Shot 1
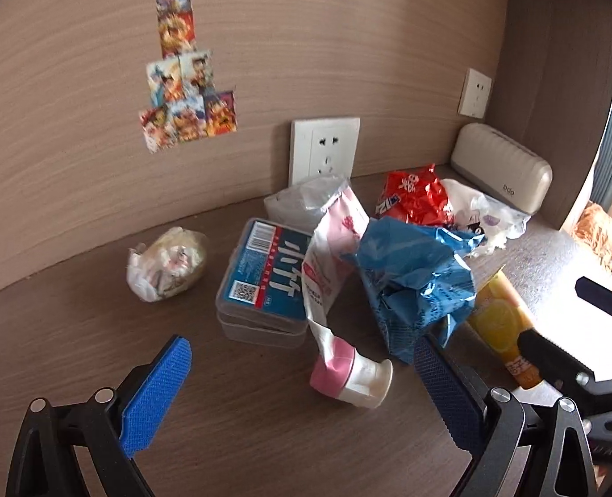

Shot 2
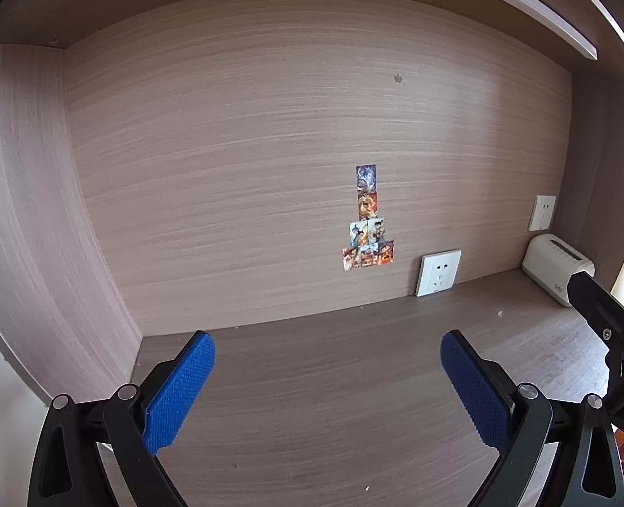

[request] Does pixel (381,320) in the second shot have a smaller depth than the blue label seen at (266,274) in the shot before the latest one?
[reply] Nope
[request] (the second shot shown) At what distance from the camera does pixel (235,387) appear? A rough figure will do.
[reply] 34 centimetres
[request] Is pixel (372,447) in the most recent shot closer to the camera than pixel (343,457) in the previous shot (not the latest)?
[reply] Nope
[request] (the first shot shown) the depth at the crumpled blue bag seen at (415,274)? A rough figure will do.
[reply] 13 centimetres
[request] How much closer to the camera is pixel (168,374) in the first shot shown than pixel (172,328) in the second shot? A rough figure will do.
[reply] 34 centimetres
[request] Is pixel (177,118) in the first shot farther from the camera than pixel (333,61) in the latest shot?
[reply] Nope
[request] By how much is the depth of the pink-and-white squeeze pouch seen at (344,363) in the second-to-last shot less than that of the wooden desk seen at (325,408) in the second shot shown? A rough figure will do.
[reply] 18 centimetres
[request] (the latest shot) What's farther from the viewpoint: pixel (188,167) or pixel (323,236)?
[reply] Pixel (323,236)
